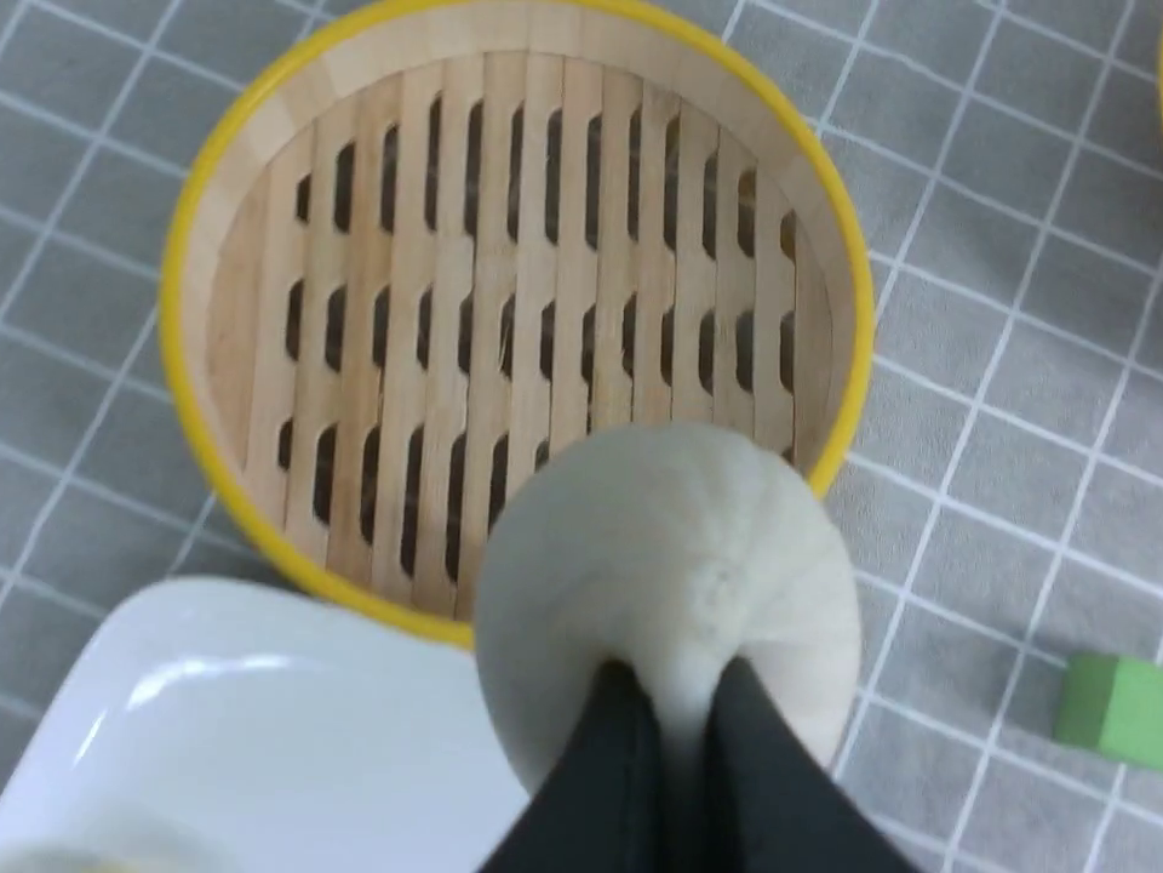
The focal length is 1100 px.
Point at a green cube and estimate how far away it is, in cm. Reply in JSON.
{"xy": [1134, 713], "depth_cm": 35.1}
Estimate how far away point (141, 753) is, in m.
0.34
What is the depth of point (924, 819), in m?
0.37
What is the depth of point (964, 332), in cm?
39.7
